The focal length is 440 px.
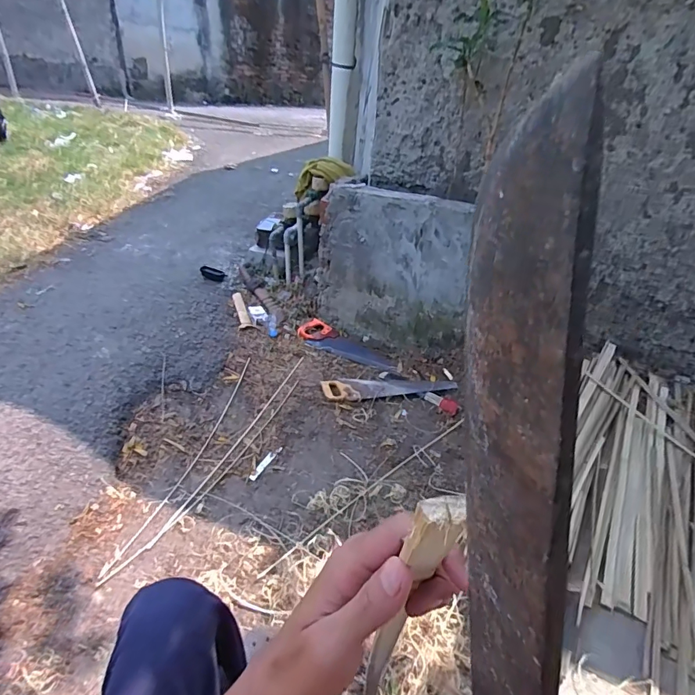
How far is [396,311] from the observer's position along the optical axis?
1896 mm

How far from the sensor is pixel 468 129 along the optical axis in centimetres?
166.4

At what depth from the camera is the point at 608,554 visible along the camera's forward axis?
3.965ft

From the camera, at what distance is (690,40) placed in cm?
137.7

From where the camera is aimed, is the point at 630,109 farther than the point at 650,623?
Yes

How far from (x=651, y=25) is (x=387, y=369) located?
1.43 m

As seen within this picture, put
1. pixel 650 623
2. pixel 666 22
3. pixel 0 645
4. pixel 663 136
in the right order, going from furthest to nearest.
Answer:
pixel 663 136 → pixel 666 22 → pixel 650 623 → pixel 0 645

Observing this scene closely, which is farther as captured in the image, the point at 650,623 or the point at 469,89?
the point at 469,89

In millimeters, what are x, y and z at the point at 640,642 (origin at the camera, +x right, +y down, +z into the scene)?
(692, 696, 1035)

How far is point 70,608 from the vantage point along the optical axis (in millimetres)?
1025

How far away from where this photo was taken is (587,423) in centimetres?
153.1

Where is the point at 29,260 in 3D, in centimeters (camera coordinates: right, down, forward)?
(-164.4, -45.3, 226.8)

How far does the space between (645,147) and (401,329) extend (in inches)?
43.07

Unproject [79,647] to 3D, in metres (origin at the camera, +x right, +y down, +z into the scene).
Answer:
(-0.590, 0.662, 0.966)

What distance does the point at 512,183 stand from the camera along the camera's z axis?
1709 mm

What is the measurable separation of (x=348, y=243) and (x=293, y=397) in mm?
659

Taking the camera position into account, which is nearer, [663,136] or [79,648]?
[79,648]

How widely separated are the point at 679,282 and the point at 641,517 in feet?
3.23

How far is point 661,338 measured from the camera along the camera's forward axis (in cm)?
186.8

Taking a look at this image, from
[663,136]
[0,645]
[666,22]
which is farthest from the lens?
[663,136]

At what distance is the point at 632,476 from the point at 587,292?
0.77m

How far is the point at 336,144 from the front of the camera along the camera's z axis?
2.34 metres

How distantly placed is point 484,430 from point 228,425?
901mm
